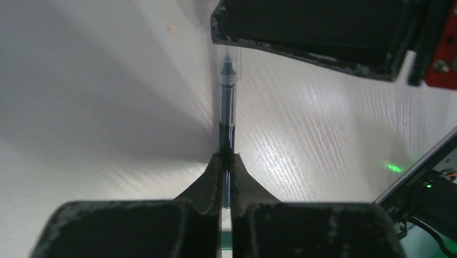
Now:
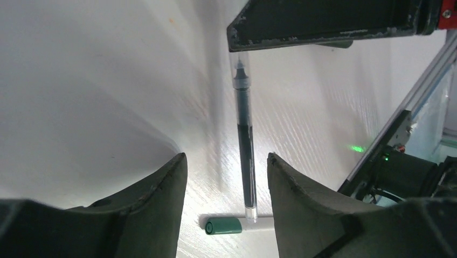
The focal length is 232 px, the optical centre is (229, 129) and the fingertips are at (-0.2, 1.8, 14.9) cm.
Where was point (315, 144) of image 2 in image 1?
[338, 163]
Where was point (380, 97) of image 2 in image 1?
[431, 115]
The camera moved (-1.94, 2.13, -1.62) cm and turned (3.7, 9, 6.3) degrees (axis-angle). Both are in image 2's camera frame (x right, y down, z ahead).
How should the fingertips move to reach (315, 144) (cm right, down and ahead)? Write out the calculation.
Same point in image 1: (338, 163)
Lens distortion: small
With the camera's turn undone = (338, 163) rotated by (-3.7, -9, -6.3) degrees = (301, 166)
Shift in y = 166 - 144 = 22 px
Pixels from centre = 166 - 129 = 37 px
Depth = (focal length * move down - pixels from centre * move ahead) / shift = (232 * 2.13 - 37 * (-1.62)) / 22 = (494.16 - (-59.94)) / 22 = 554.1 / 22 = 25.2 cm
Right of the camera = (x - centre x) * depth / focal length = (315 - 229) * 25.2 / 232 = 9.3 cm
Down from the camera = (y - centre y) * depth / focal length = (144 - 129) * 25.2 / 232 = 1.6 cm
From the fingertips = (right, down, depth) - fingertips = (9.3, 1.6, 25.2) - (-0.2, 1.8, 14.9) = (9.5, -0.2, 10.3) cm
Would closing now pinch that exact spot? no
